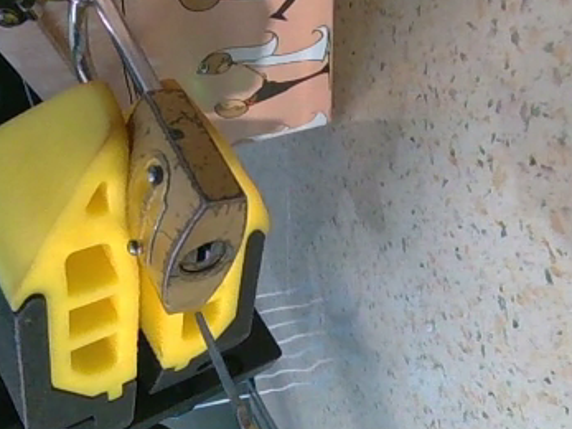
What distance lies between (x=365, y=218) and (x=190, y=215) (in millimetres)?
137

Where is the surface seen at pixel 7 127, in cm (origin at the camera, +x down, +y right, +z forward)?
(-1.6, -5.0, 11.6)

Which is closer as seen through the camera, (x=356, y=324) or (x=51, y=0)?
(x=51, y=0)

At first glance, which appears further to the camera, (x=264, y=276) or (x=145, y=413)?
(x=264, y=276)

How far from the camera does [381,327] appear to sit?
0.234 meters

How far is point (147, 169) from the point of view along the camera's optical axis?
10.9 cm

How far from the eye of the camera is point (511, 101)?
0.132 metres

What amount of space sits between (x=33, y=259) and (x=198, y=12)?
0.247 feet

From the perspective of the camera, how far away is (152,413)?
15.4 centimetres

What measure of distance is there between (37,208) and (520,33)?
9.5 centimetres

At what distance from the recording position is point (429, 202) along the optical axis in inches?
6.99

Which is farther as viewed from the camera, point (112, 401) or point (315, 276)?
point (315, 276)

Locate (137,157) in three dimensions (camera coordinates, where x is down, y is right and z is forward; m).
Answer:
(-0.010, -0.026, 0.111)

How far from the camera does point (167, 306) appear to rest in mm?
116

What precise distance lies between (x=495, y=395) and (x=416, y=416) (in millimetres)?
62

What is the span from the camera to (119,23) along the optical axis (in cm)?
12.3

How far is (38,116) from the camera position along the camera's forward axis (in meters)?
0.115

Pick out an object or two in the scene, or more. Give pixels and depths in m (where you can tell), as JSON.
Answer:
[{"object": "key", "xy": [229, 375]}, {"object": "padlock", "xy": [188, 221], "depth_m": 0.104}]
